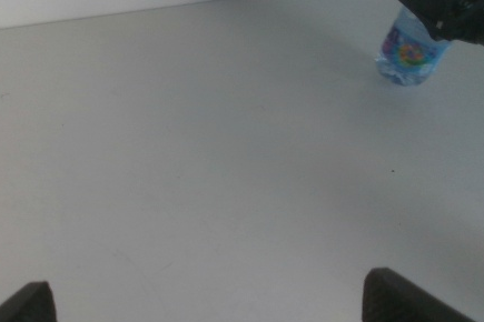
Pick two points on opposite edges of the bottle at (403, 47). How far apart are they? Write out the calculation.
Physical span ≈ 6.5 cm
Opposite edges: (386, 36), (436, 68)
Span in the image = √((436 - 386)² + (68 - 36)²) = 59 px
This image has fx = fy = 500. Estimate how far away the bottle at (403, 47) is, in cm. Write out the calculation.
Depth = focal length · physical span / span in the image = 500 · 6.5 / 59 = 55.1 cm
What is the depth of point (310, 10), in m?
0.719
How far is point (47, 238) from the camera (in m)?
0.421
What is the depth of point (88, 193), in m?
0.457
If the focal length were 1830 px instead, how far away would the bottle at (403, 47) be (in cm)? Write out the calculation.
Depth = focal length · physical span / span in the image = 1830 · 6.5 / 59 = 201.6 cm
